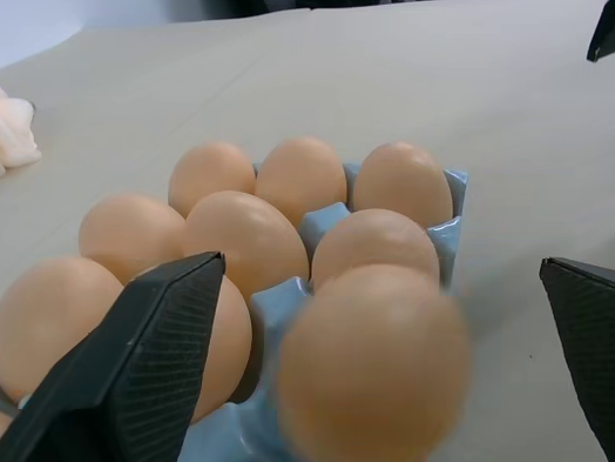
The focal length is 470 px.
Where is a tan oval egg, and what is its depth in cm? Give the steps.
Position in the image: (400, 178)
Endpoints: (359, 171), (450, 193)
Apparent size = sqrt((450 - 359)^2 + (193 - 171)^2) = 94 px
Real size ≈ 3.8 cm
Depth = focal length * real size / apparent size = 470 * 3.8 / 94 = 19.0 cm
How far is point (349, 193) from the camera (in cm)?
19.9
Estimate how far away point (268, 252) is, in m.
0.156
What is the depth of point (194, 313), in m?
0.084
